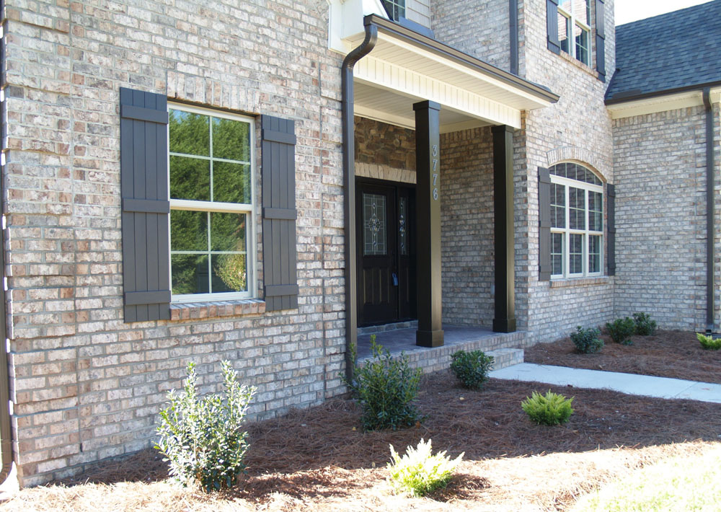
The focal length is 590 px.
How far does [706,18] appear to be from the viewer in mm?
11297

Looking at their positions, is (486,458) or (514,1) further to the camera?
(514,1)

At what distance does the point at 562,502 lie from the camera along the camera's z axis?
3352 mm

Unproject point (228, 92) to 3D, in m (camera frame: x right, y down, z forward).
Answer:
(-1.07, -1.33, 4.80)

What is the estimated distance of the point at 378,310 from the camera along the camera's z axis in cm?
902

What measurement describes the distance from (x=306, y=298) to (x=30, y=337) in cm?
233

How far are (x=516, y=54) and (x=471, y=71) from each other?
2.22 m

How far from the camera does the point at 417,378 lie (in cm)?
485

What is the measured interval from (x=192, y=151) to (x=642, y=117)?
9.22 metres

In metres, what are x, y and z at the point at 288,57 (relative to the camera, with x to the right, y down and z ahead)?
(-0.64, -1.78, 5.27)

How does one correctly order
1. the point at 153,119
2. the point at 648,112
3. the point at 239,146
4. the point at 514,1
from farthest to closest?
the point at 648,112 → the point at 514,1 → the point at 239,146 → the point at 153,119

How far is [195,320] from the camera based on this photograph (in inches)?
179

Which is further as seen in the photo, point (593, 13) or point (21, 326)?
point (593, 13)

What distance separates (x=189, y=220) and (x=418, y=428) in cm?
251

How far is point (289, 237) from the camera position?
5238 mm

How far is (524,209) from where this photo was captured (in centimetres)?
884

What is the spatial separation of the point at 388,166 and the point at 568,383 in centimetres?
411

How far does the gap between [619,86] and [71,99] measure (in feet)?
33.4

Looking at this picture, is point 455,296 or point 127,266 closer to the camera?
point 127,266

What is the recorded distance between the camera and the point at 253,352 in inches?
195

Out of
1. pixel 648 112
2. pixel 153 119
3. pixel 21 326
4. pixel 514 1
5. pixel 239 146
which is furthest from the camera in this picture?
pixel 648 112

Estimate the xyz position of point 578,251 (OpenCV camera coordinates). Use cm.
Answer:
(389, -8, 1049)

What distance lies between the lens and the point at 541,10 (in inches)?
366
